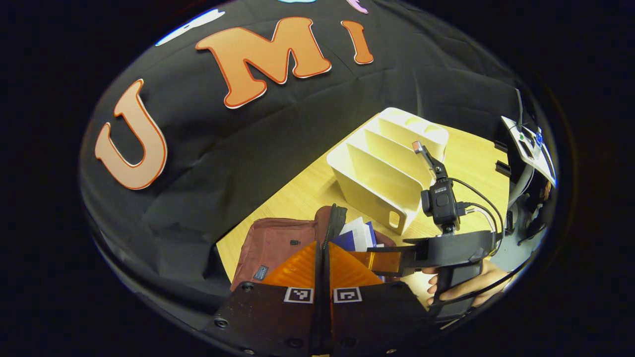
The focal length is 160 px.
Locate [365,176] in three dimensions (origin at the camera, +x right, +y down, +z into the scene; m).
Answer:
(0.153, -0.020, 0.467)

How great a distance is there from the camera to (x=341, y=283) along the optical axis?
7.5 cm

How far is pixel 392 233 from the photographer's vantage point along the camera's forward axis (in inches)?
15.12

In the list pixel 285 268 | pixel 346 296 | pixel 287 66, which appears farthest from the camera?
pixel 287 66

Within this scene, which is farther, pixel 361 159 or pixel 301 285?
pixel 361 159

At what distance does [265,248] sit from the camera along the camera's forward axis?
380mm

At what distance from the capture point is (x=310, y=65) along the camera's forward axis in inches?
14.46

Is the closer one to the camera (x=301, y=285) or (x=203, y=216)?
(x=301, y=285)

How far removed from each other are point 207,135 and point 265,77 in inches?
9.13

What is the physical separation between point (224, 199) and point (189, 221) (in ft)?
0.58

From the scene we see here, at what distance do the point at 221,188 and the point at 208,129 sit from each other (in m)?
0.23

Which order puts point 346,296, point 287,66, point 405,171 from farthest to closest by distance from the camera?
1. point 405,171
2. point 287,66
3. point 346,296

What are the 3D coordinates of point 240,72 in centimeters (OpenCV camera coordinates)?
(-18.7, -31.0, 27.1)

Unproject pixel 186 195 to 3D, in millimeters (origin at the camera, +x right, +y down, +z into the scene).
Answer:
(-404, 47, 374)

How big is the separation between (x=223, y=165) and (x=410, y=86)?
3.032 feet

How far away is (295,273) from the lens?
87 millimetres

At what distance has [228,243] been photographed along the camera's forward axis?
0.54 meters

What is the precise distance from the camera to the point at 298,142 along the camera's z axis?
55.8 cm

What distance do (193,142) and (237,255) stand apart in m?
0.48

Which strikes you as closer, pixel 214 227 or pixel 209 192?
pixel 209 192

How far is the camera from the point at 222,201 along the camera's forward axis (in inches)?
19.11

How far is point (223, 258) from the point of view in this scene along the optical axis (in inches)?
19.77

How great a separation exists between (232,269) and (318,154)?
0.65 meters
